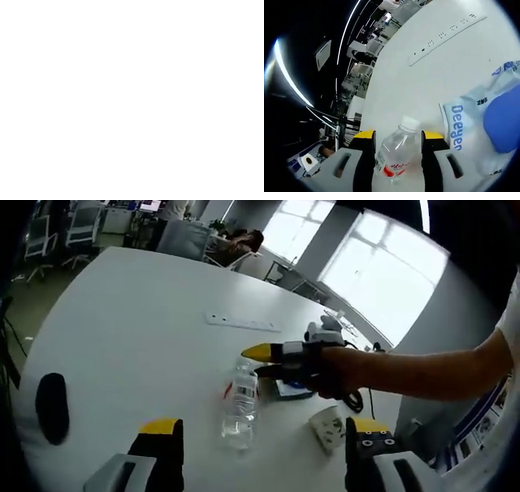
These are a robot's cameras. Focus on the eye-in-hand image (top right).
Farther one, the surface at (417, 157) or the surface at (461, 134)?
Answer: The surface at (417, 157)
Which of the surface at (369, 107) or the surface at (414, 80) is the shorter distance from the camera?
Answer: The surface at (414, 80)
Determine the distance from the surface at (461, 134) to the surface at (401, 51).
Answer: 35.8 cm
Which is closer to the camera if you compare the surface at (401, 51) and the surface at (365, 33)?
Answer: The surface at (401, 51)
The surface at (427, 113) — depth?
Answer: 14.0 cm
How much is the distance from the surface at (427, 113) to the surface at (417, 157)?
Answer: 8.4 cm
